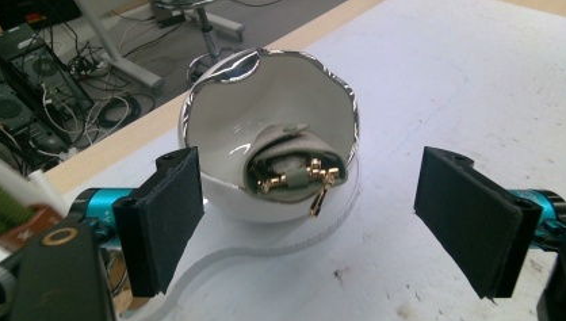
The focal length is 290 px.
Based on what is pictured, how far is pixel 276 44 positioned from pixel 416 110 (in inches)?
9.93

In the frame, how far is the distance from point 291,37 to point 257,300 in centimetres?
40.5

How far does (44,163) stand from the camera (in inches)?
47.00

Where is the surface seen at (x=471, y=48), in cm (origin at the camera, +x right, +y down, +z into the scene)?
(25.0, -14.9, 38.5)

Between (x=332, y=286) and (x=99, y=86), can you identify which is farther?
(x=99, y=86)

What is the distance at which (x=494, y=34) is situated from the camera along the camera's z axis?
1.309 feet

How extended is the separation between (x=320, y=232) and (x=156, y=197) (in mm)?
179

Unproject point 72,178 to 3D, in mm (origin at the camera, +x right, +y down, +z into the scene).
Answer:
(-240, 20, 331)

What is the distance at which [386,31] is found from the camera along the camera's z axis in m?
0.430

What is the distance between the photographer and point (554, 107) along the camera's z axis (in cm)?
31.5

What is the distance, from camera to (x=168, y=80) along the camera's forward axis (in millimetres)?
1524

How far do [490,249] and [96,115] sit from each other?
160.2cm

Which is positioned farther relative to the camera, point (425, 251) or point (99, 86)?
point (99, 86)

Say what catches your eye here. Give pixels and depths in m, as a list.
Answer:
- folded grey-green pouch (283, 172): 0.169 m

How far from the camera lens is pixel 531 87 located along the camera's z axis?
335 millimetres

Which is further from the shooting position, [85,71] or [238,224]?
[85,71]

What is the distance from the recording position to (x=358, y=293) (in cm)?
21.3

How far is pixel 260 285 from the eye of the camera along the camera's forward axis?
8.83 inches
